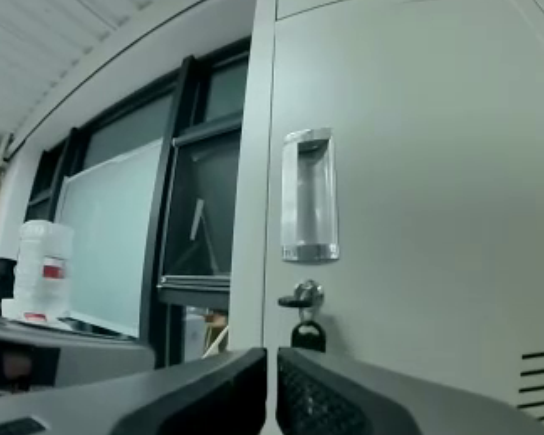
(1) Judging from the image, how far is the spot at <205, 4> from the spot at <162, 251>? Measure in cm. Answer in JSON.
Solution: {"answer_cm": 146.9}
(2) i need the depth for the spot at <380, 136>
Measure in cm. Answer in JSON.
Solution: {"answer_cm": 17.4}
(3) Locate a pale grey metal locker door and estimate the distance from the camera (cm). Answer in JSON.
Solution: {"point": [435, 207], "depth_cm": 14.7}
